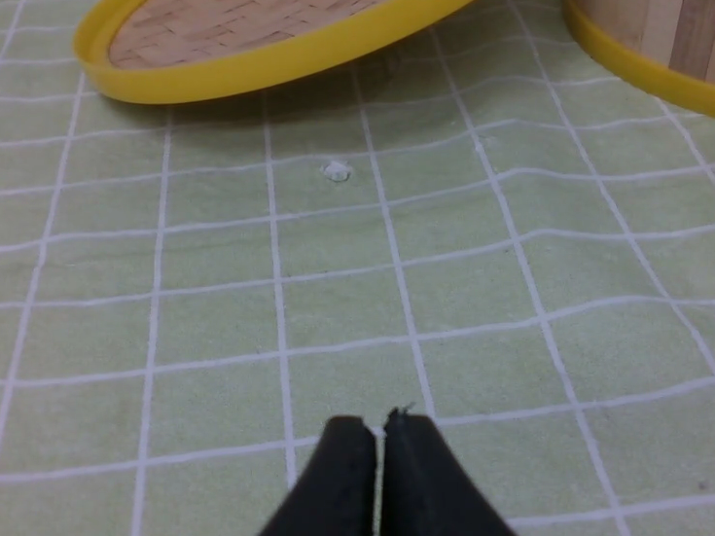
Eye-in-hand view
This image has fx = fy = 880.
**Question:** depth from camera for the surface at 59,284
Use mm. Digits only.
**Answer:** 349

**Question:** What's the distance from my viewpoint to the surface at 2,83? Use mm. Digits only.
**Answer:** 473

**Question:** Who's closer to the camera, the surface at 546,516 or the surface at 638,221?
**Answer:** surface at 546,516

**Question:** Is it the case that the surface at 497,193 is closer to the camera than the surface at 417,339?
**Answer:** nope

